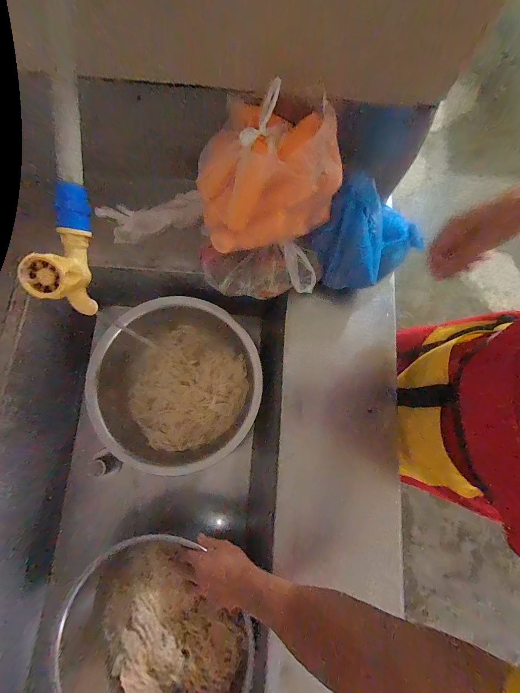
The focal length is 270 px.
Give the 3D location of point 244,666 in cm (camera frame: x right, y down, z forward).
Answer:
(-2.6, 53.4, 44.8)

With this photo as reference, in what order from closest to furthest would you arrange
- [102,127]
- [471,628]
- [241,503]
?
[471,628], [102,127], [241,503]

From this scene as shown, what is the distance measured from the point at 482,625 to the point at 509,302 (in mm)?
1472

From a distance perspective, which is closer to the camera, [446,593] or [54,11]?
[54,11]

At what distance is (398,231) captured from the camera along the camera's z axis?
18.16 inches

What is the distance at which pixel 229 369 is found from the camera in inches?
23.04

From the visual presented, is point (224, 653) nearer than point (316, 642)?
No

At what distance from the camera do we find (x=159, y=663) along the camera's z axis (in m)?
0.458

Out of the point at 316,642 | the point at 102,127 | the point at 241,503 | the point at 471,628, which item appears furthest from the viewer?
the point at 241,503

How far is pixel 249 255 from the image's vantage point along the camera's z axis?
43.3 centimetres

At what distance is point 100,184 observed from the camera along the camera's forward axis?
0.503 m

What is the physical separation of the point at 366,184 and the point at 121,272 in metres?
0.467

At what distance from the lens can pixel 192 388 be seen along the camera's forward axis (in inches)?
22.67

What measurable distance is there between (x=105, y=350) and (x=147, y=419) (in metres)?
0.172

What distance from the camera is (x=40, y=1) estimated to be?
0.320 m

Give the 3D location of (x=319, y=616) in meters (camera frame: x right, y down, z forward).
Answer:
(0.074, 0.338, 0.336)

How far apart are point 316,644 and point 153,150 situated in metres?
0.759

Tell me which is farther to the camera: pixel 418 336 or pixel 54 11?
pixel 418 336

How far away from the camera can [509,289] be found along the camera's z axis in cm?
135.9

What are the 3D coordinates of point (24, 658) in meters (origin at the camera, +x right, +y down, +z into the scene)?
(-0.420, 0.557, 0.479)

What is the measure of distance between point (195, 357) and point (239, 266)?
0.805ft

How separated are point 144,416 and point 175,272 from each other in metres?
0.312

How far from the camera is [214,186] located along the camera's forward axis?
36.8cm
